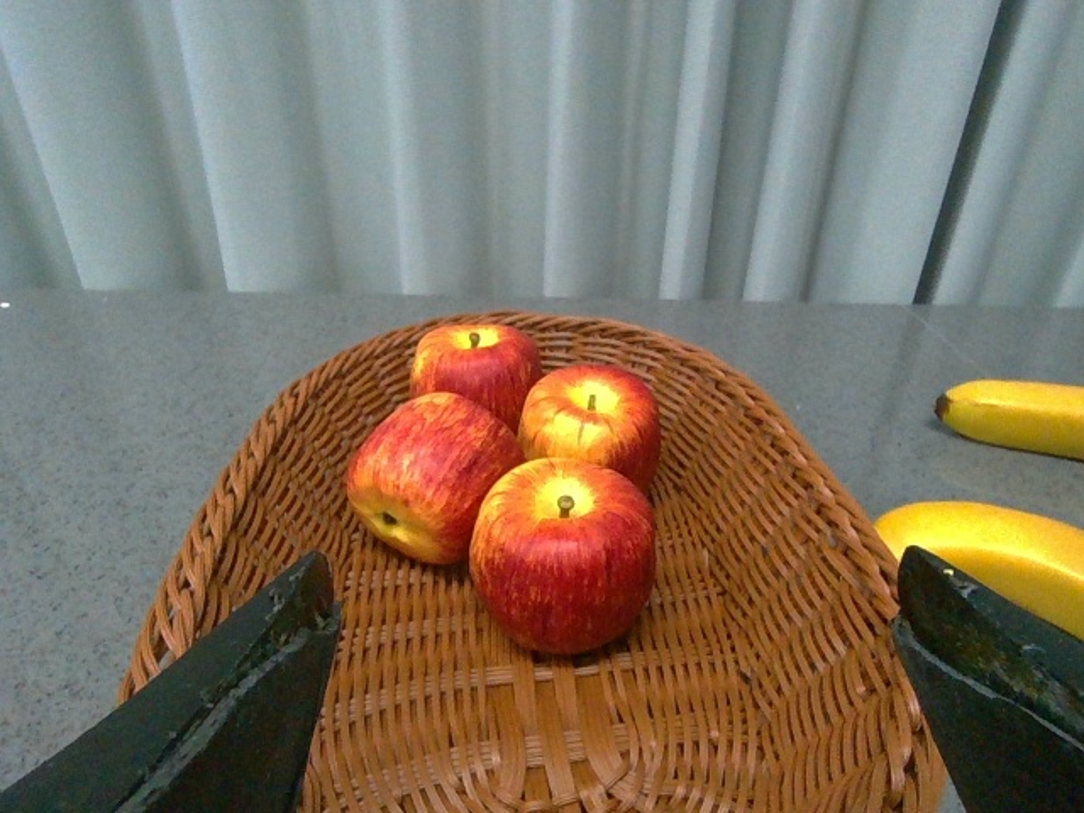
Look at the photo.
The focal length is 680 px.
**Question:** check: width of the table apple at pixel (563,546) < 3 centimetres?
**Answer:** No

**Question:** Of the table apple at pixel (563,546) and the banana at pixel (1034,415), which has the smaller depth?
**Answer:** The table apple

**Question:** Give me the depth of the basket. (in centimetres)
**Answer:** 23.9 centimetres

